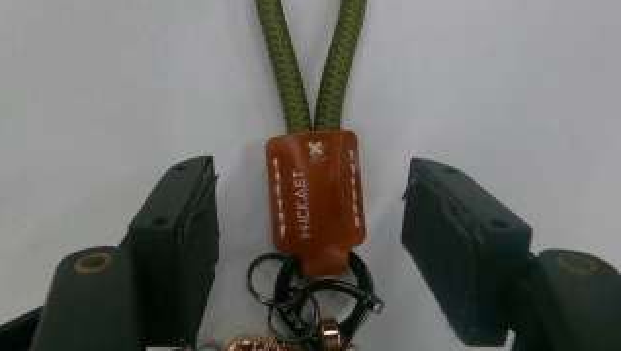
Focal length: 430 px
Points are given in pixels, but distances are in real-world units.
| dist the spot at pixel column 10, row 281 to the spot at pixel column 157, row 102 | 6.7 centimeters |
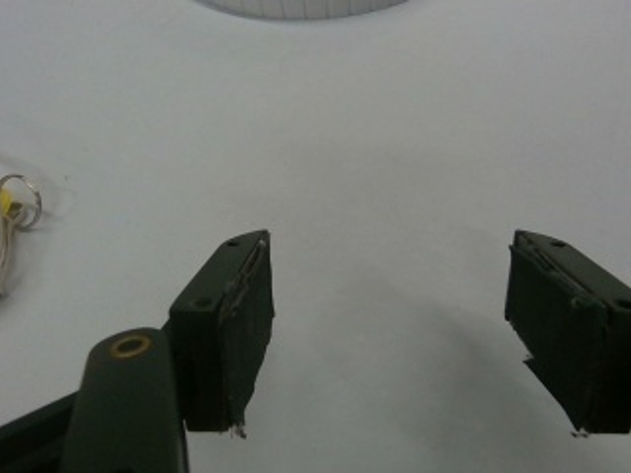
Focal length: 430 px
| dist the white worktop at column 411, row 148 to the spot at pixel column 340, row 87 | 4.2 centimeters |
